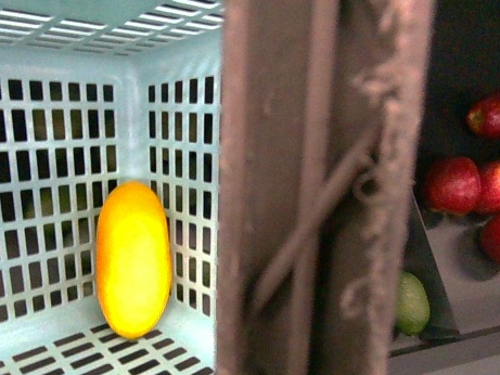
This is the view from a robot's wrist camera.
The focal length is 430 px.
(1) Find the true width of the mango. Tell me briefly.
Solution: About 0.052 meters.
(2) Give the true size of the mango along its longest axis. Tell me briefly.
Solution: 0.112 meters or so.
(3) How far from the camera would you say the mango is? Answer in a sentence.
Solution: That's 0.293 meters.
